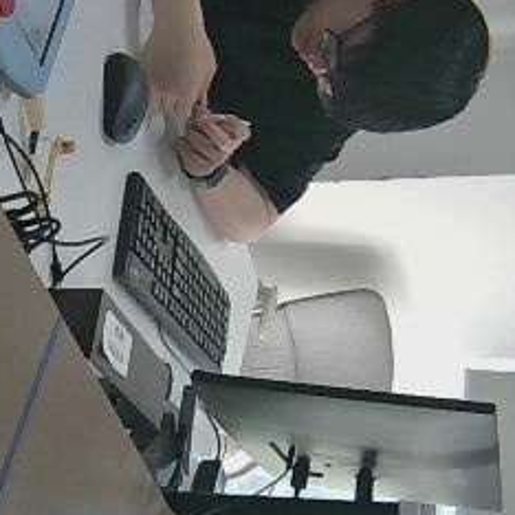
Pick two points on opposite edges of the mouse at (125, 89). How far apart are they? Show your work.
Physical span ≈ 10.2 cm
Endpoints: (125, 53), (125, 141)
Span in pixels = 141 - 53 = 88 px
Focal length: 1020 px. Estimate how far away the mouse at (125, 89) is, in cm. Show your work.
Depth = focal length * physical span / span in pixels = 1020 * 10.2 / 88 = 118.2 cm
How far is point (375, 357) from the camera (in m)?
2.597
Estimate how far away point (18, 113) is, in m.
1.011
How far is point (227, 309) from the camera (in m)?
1.640
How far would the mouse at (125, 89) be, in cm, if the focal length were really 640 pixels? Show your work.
Depth = focal length * physical span / span in pixels = 640 * 10.2 / 88 = 74.2 cm
